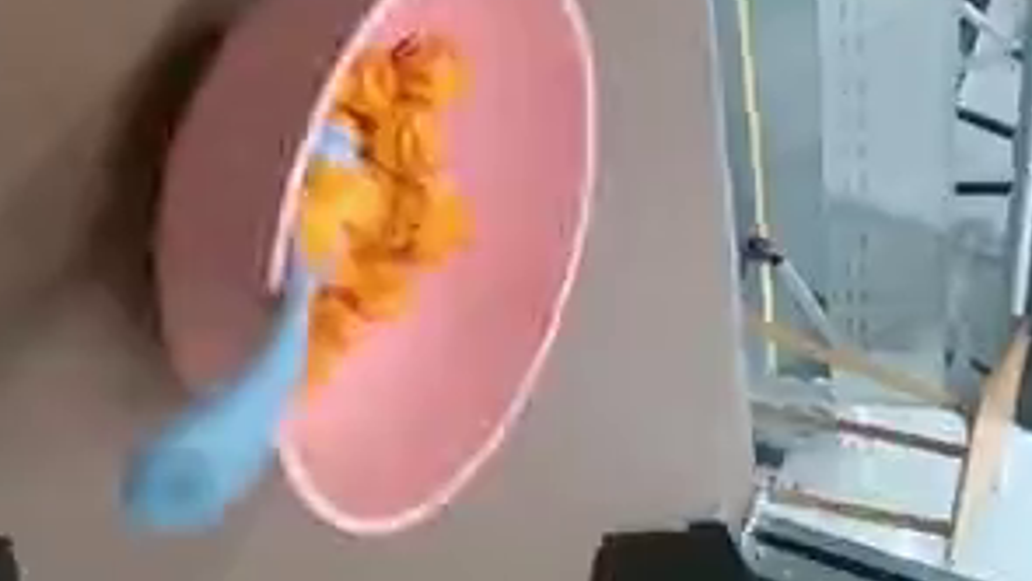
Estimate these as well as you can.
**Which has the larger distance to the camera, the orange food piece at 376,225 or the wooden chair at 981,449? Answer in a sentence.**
It would be the wooden chair.

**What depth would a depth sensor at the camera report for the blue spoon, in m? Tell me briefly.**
Depth: 0.193 meters.

